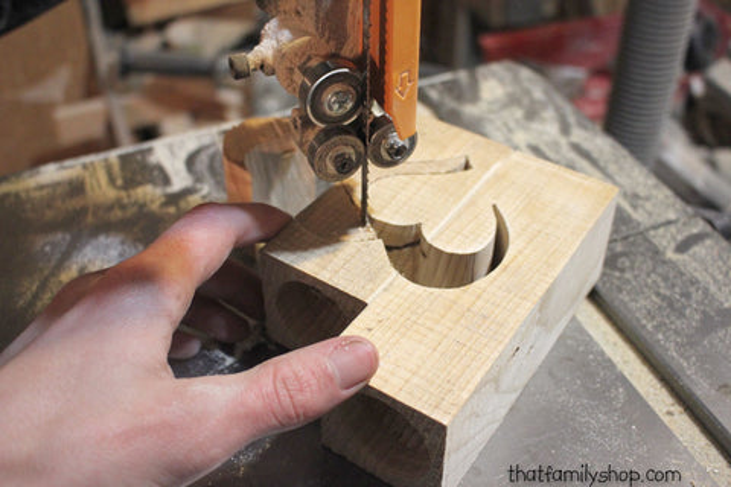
Operator: Camera-to-circular hole in wood near [308, 315] range?
1) 434 millimetres
2) 1282 millimetres
3) 622 millimetres
4) 893 millimetres
Robot: 1) 434 millimetres
Operator: In this picture, how far from the camera is point [370, 408]?
1) 1945 millimetres
2) 4246 millimetres
3) 408 millimetres
4) 891 millimetres
Robot: 3) 408 millimetres
Operator: Which one is closer up, the metal bearing roller near [331, 95] or point [469, 148]?
1) the metal bearing roller near [331, 95]
2) point [469, 148]
Robot: 1) the metal bearing roller near [331, 95]
Operator: For this photo, is point [294, 168] or point [261, 416] closer to the camera?
1) point [261, 416]
2) point [294, 168]
Robot: 1) point [261, 416]
Operator: What's the straight distance from the metal bearing roller near [331, 95] over to point [469, 148]?
1) 105 millimetres
2) 40 millimetres
3) 65 millimetres
Robot: 1) 105 millimetres
Operator: What's the 3D distance the circular hole in wood near [308, 315] to point [261, 416]?
1) 90 millimetres
2) 20 millimetres
3) 42 millimetres
4) 193 millimetres
Robot: 1) 90 millimetres
